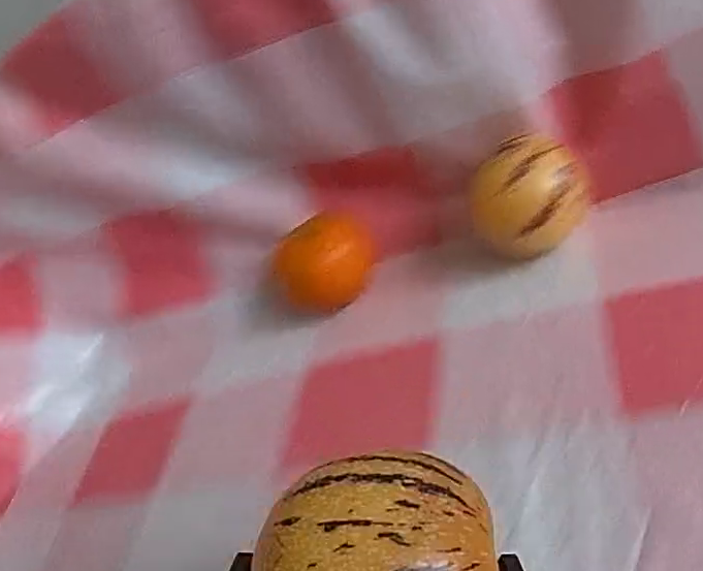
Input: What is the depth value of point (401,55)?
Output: roughly 223 millimeters
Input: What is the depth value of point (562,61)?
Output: roughly 223 millimeters
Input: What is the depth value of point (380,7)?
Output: roughly 213 millimeters
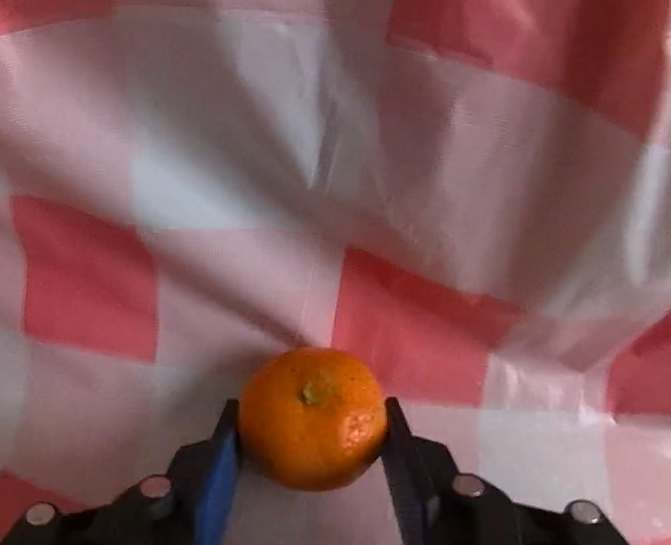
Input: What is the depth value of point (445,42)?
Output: roughly 60 millimeters
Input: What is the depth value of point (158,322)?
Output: roughly 124 millimeters
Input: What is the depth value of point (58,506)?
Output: roughly 93 millimeters
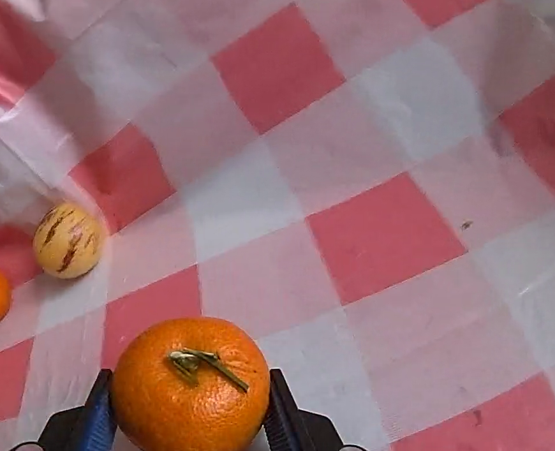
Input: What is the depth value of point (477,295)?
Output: roughly 127 millimeters
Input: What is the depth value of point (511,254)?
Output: roughly 133 millimeters
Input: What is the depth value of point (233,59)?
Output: roughly 190 millimeters
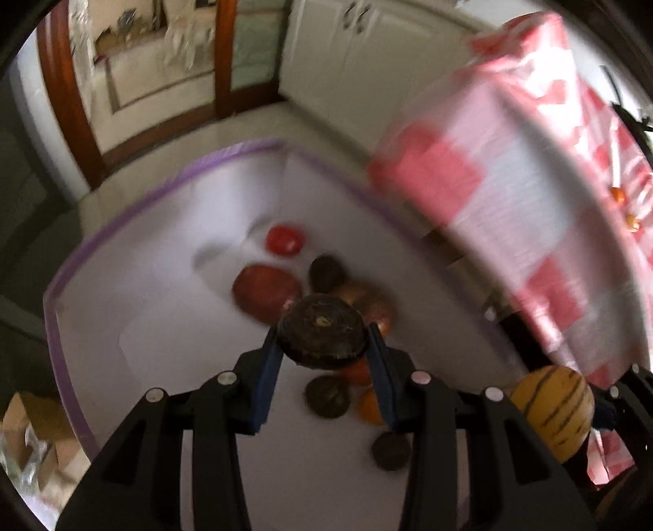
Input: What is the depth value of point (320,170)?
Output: roughly 191 millimeters
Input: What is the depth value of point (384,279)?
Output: roughly 216 millimeters
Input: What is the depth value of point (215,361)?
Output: roughly 206 millimeters
